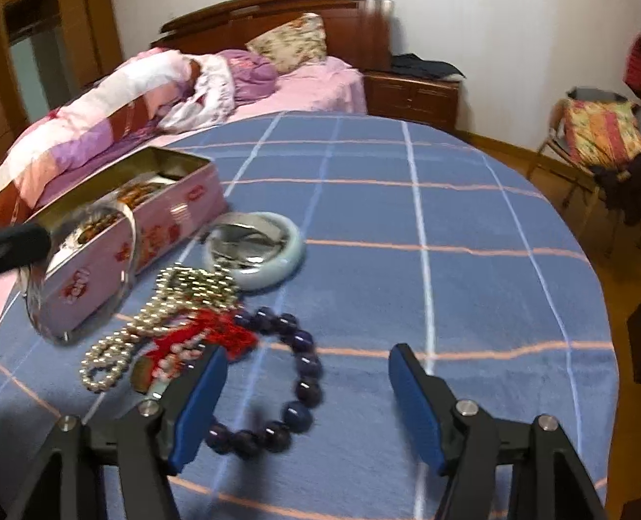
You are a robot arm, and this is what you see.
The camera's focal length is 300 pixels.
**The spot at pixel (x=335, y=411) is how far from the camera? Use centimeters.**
13.4 centimeters

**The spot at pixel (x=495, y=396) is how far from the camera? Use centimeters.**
12.5 centimeters

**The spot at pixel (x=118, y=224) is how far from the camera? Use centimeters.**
18.2 centimeters

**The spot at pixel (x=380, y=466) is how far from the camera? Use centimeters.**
11.0 centimeters

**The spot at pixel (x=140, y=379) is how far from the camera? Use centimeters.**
14.3 centimeters

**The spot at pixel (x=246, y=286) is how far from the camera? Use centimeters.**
18.8 centimeters

